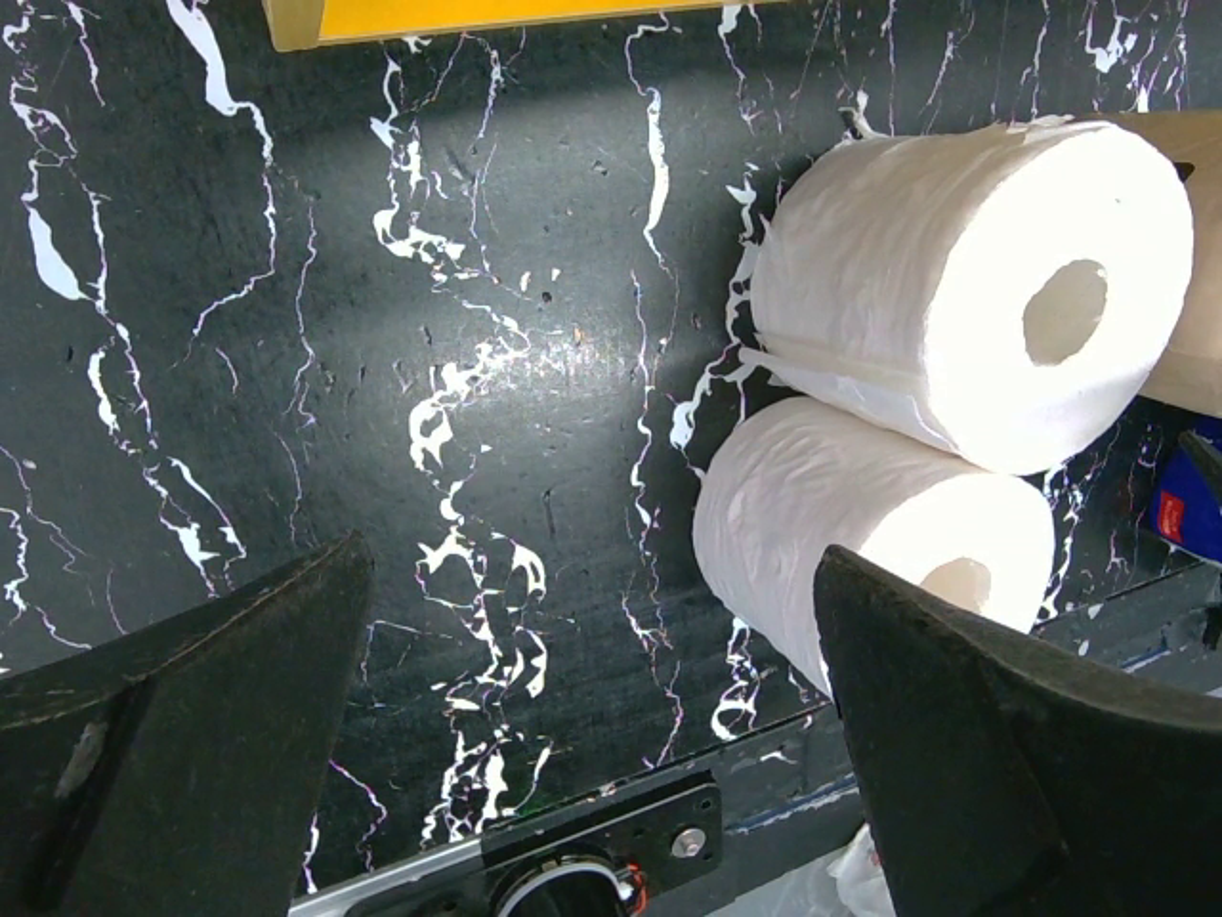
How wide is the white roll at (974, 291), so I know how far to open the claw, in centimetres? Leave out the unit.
9.9
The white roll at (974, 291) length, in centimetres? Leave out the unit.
14.2
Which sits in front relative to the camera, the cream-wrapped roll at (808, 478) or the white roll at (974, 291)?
white roll
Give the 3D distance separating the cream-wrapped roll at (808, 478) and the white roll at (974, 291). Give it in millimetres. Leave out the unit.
90
